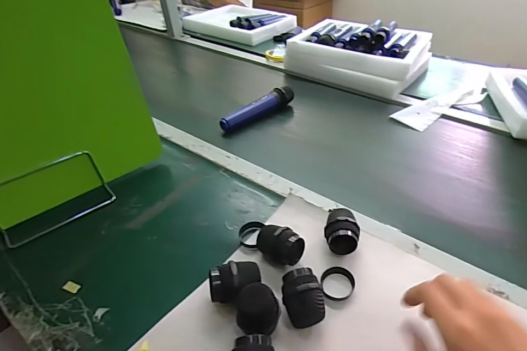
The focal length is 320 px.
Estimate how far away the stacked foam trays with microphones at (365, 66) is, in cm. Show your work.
Edges: (285, 47), (428, 67)
Actual size ≈ 42.4 cm
Size in pixels = √((428 − 285)² + (67 − 47)²) = 144 px
Depth = focal length × actual size ÷ size in pixels = 320 × 42.4 ÷ 144 = 94.2 cm
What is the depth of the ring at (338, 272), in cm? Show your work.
Edges: (320, 283), (355, 283)
Actual size ≈ 4.5 cm
Size in pixels = 355 − 320 = 35 px
Depth = focal length × actual size ÷ size in pixels = 320 × 4.5 ÷ 35 = 41.1 cm
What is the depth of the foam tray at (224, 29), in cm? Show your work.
Edges: (183, 16), (287, 31)
Actual size ≈ 42.0 cm
Size in pixels = √((287 − 183)² + (31 − 16)²) = 105 px
Depth = focal length × actual size ÷ size in pixels = 320 × 42.0 ÷ 105 = 128.0 cm
